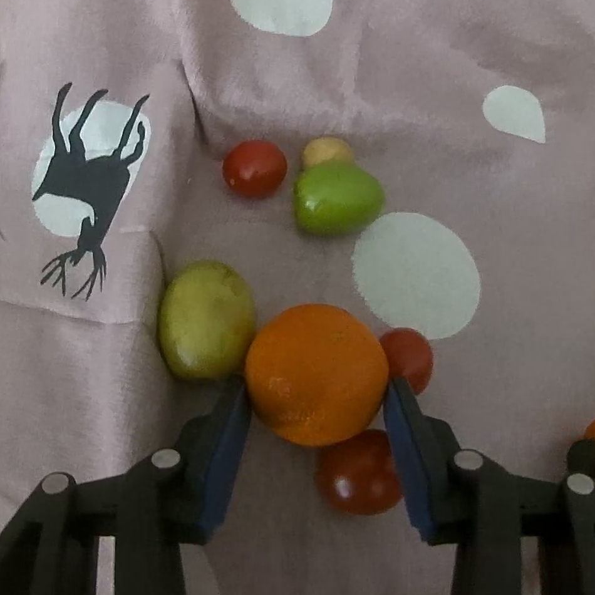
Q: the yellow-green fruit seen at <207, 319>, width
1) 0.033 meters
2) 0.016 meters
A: 1)
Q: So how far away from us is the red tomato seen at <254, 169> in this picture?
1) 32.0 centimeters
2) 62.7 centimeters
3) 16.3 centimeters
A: 3)
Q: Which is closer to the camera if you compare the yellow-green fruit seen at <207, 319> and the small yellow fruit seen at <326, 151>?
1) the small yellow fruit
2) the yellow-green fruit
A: 2)
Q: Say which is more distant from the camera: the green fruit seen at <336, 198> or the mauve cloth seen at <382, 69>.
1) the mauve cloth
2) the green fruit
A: 1)
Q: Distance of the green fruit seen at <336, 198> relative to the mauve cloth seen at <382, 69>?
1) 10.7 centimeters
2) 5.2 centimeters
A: 1)
